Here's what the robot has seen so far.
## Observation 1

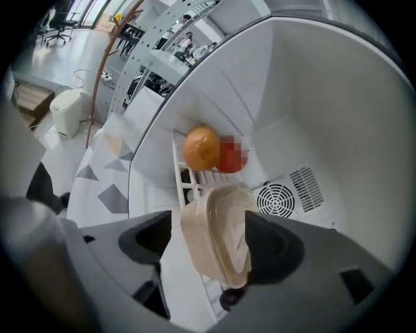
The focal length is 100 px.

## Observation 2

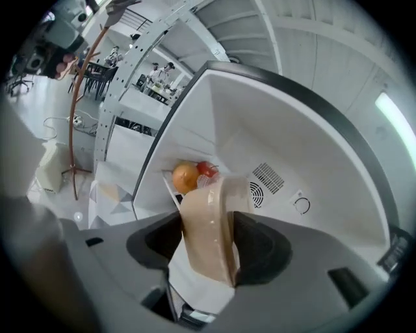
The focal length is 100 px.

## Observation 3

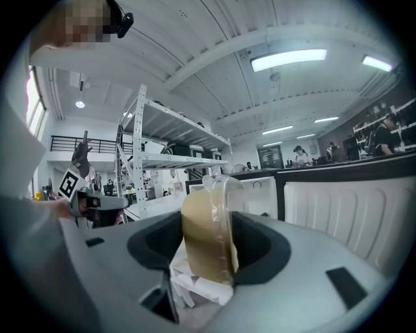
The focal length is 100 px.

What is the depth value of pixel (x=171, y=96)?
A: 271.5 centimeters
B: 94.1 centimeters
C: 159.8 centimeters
C: 159.8 centimeters
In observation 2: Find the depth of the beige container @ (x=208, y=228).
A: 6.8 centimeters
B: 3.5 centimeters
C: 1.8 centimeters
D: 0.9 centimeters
A: 6.8 centimeters
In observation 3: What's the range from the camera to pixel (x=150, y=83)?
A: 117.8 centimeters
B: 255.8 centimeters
A: 117.8 centimeters
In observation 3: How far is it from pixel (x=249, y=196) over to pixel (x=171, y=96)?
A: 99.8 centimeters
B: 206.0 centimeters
B: 206.0 centimeters
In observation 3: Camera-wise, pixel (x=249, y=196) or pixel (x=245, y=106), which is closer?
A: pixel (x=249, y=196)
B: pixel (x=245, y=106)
A: pixel (x=249, y=196)
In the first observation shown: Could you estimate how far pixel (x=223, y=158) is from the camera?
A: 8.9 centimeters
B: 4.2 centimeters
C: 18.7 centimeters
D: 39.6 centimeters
C: 18.7 centimeters
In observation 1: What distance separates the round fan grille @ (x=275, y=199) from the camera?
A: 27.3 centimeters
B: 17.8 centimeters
B: 17.8 centimeters
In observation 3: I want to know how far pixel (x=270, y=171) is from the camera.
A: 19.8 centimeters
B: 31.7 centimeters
B: 31.7 centimeters
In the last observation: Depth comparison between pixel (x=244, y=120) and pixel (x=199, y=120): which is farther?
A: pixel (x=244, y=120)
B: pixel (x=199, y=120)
A: pixel (x=244, y=120)
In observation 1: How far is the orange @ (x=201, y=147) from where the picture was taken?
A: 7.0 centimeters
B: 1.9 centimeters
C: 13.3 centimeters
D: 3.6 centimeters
C: 13.3 centimeters
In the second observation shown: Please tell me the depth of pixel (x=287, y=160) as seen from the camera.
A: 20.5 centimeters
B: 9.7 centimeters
A: 20.5 centimeters
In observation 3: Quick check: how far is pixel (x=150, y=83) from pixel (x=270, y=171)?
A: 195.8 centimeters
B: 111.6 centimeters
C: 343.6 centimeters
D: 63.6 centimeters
A: 195.8 centimeters
